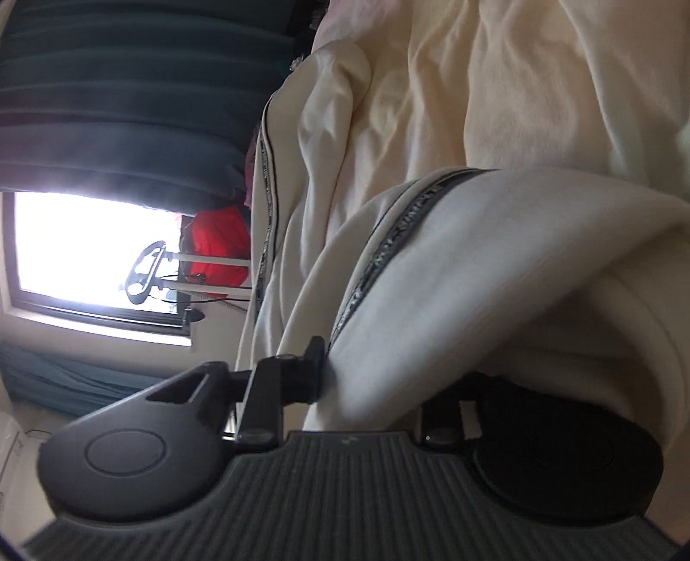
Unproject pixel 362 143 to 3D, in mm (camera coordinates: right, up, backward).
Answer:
(10, 120, -294)

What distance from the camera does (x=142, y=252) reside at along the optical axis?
1.121 metres

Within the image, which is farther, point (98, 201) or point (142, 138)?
point (98, 201)

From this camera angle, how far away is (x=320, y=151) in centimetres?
32.9

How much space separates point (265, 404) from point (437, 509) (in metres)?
0.045

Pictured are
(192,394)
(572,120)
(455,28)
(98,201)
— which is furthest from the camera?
(98,201)

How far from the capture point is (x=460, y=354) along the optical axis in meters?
0.063

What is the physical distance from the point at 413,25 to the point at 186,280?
109.7 centimetres

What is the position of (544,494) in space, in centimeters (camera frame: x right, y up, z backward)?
(3.2, -3.8, -3.6)

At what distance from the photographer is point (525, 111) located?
0.422 feet

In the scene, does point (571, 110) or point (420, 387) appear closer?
point (420, 387)

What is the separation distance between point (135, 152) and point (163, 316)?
1.012m

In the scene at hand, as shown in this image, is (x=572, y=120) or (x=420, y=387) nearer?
(x=420, y=387)

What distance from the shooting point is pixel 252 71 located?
124.7cm

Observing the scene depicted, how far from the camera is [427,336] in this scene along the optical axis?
0.069m

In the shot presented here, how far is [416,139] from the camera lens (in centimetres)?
21.4

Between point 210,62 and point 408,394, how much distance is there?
63.66 inches

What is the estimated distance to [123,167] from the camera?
3.837 feet

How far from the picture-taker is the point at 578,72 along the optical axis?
0.096 metres

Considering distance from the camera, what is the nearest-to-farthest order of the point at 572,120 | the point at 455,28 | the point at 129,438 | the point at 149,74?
1. the point at 129,438
2. the point at 572,120
3. the point at 455,28
4. the point at 149,74

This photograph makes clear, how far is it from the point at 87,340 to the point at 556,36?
2292 mm

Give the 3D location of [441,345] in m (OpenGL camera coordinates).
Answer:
(0.019, -0.016, -0.065)

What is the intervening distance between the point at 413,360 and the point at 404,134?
0.210m
